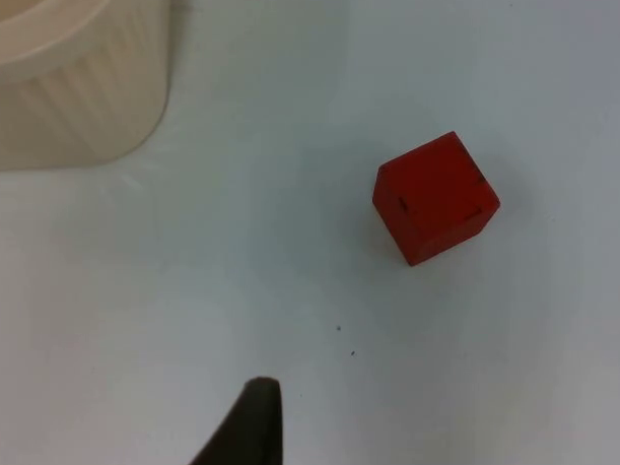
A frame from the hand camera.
Going by depth from the camera, is the cream box at (71, 79) the nearer one relative to the white table at (288, 297)?
Yes

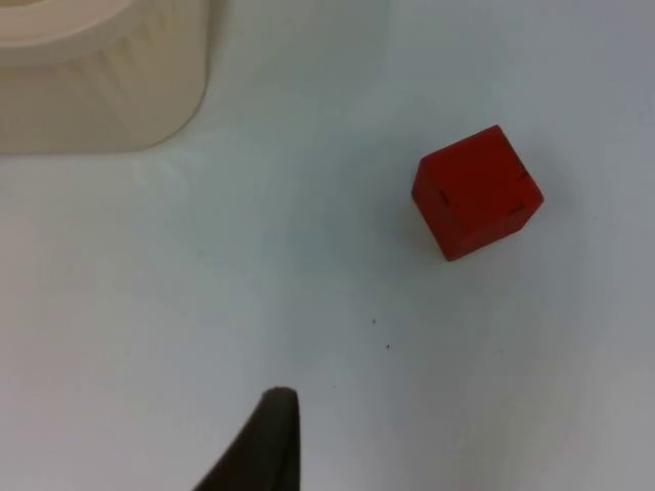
Going by depth from the camera, is the red cube block at (475, 191) the nearer one relative to the surface at (613, 216)?
Yes

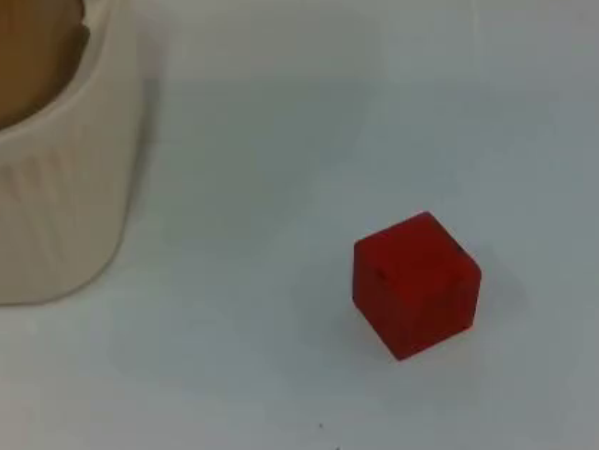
Going by depth from the camera, is the small red cube block at (414, 284) the nearer one relative to the surface at (262, 25)?
Yes

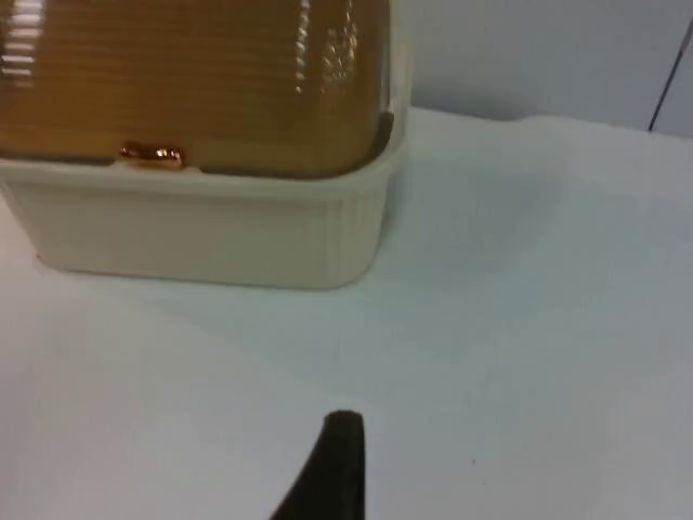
Going by depth from the camera, is the surface at (630, 22) the nearer one relative to the handle at (153, 155)?
No

